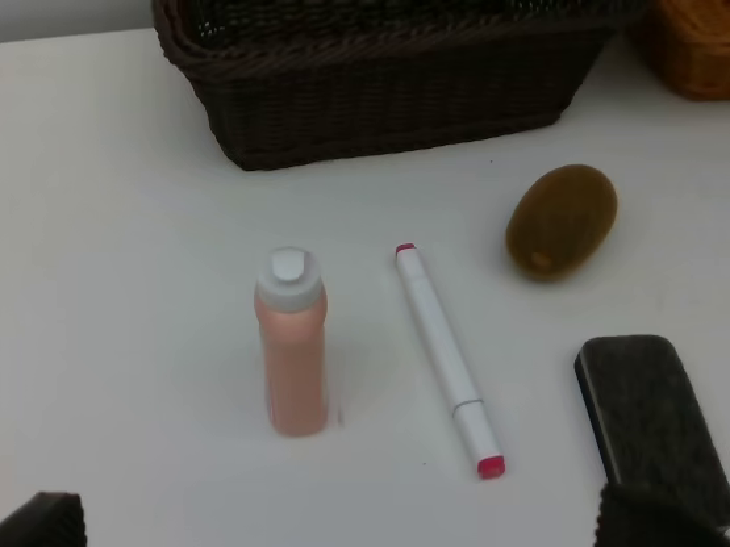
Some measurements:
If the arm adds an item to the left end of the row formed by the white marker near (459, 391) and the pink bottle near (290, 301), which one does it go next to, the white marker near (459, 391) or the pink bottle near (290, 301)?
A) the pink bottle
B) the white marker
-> A
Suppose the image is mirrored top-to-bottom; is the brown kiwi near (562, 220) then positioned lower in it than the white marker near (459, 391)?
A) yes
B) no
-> A
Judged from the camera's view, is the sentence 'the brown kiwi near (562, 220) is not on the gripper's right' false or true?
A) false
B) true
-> A
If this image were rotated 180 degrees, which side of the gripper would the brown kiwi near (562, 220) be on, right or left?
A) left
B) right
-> A
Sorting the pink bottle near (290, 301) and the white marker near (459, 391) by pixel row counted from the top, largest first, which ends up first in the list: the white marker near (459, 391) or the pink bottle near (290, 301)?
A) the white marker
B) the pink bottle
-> A
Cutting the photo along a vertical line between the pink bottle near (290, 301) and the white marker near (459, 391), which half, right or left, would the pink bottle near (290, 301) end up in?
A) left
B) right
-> A
